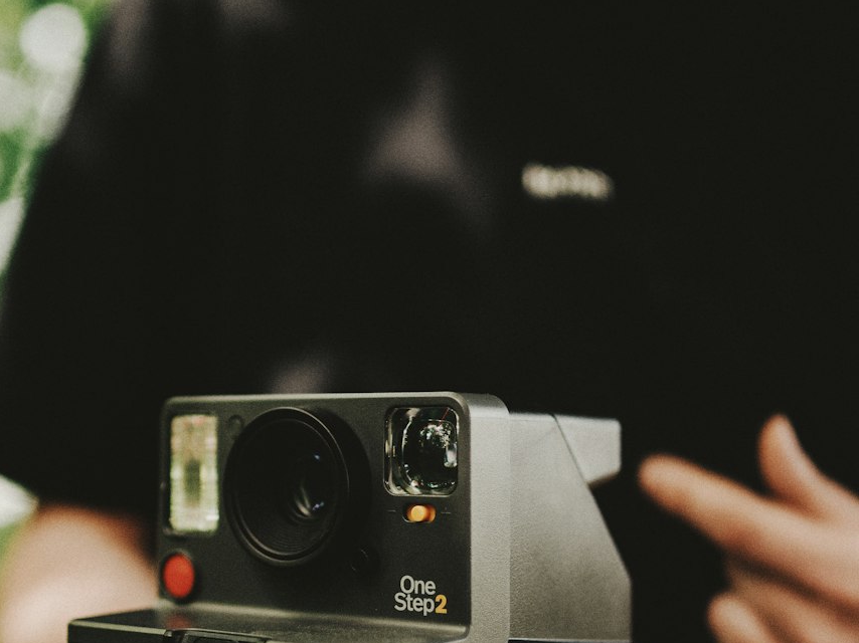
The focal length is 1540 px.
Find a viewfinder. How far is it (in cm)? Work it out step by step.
Position in the image: (194, 474)
Edges: (194, 414), (194, 532)
Size in the image = 532 − 414 = 118 px
True size ≈ 3.0 cm
Distance from the camera = focal length × true size / size in the image = 1540 × 3.0 / 118 = 39.2 cm
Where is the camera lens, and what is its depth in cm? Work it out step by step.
Position in the image: (287, 486)
Edges: (286, 563), (289, 408)
Size in the image = √((289 − 286)² + (563 − 408)²) = 155 px
True size ≈ 3.8 cm
Distance from the camera = focal length × true size / size in the image = 1540 × 3.8 / 155 = 37.8 cm
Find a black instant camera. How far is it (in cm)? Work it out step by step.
Position in the image: (365, 587)
Edges: (71, 632), (614, 551)
Size in the image = √((614 − 71)² + (632 − 551)²) = 549 px
True size ≈ 12.9 cm
Distance from the camera = focal length × true size / size in the image = 1540 × 12.9 / 549 = 36.2 cm
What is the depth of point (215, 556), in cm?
38.8
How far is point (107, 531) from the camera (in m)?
0.46
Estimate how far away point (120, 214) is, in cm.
45.8
